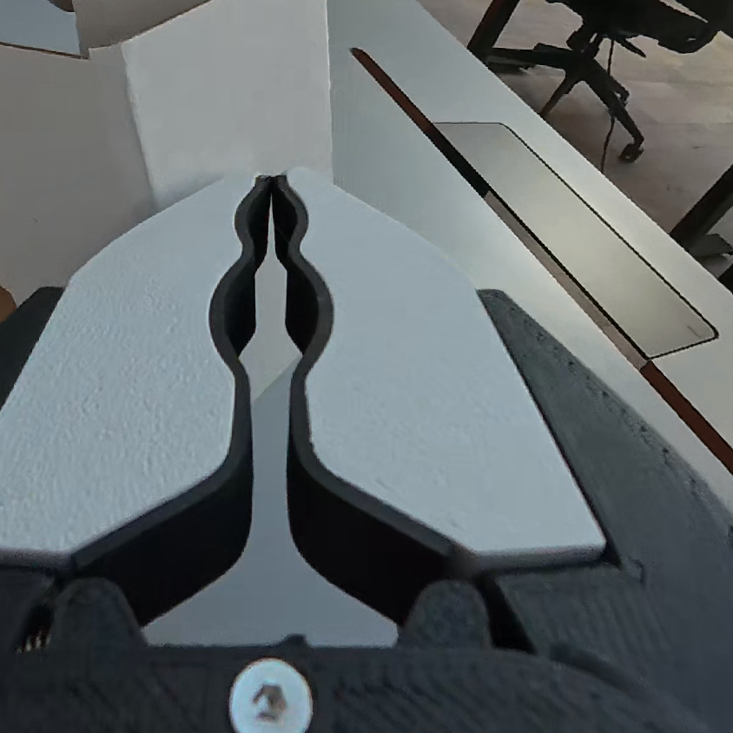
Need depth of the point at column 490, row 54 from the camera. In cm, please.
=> about 252.1 cm
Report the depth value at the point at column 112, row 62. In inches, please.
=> about 4.1 in
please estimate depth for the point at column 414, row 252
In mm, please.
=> about 104 mm
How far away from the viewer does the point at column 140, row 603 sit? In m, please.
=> about 0.075 m
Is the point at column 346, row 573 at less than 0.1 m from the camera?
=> yes
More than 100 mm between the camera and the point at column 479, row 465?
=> no
